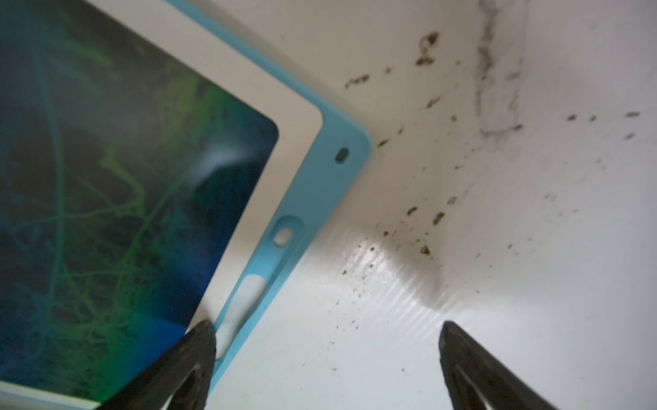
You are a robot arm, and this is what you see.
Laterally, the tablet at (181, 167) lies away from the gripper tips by 42 mm left.
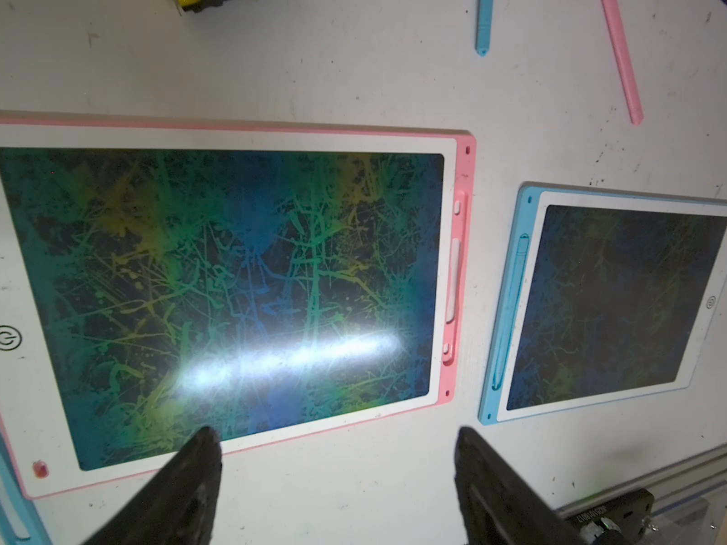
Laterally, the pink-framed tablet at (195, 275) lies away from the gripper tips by 80 mm left.
